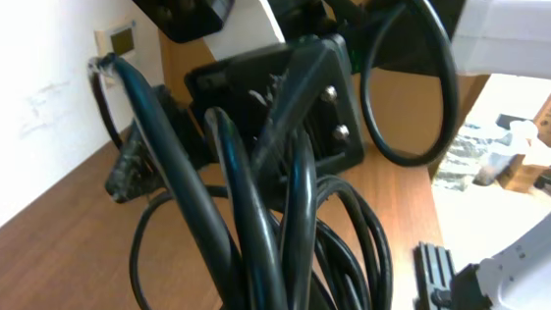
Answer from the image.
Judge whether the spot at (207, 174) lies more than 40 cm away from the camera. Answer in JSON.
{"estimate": true}
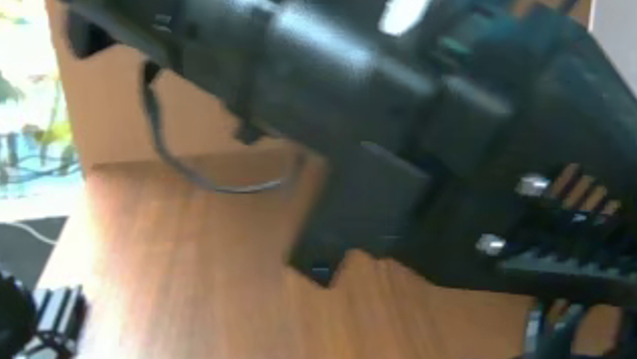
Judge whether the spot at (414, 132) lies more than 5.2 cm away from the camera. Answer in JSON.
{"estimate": true}
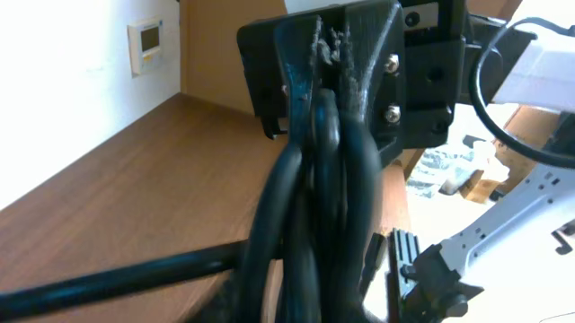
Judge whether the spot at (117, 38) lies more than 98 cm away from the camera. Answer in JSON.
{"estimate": false}
